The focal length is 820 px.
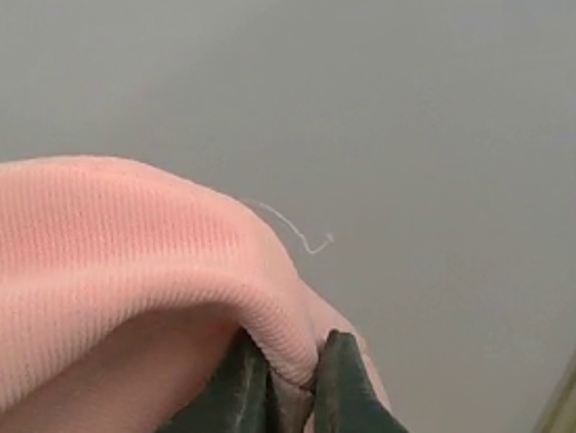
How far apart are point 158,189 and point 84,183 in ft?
0.04

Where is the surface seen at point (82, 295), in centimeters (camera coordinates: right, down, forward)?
(-3.0, 1.2, 12.1)

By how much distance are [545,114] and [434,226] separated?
0.392ft

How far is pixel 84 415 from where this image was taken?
13.4cm

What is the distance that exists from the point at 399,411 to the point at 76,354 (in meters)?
0.67

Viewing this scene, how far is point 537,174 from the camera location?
2.058ft

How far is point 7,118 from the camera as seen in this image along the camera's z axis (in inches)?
19.81

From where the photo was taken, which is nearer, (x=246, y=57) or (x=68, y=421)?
(x=68, y=421)

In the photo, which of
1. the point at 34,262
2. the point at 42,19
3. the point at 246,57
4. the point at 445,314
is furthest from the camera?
the point at 445,314

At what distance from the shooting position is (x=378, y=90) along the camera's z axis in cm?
55.3

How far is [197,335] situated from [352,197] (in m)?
0.47

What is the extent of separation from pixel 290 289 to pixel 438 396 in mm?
658

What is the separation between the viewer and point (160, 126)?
53.1cm

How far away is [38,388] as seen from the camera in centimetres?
12.2

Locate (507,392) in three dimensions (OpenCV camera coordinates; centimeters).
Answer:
(21.6, 17.2, 78.1)

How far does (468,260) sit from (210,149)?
0.24 metres

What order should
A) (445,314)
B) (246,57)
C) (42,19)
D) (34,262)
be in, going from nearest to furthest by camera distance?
(34,262), (42,19), (246,57), (445,314)

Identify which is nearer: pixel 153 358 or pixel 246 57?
pixel 153 358

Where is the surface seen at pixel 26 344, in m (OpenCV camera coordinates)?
(-0.037, 0.018, 0.116)

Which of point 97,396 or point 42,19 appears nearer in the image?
point 97,396

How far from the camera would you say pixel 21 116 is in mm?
504

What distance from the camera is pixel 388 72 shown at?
546mm

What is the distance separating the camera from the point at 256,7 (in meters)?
0.50
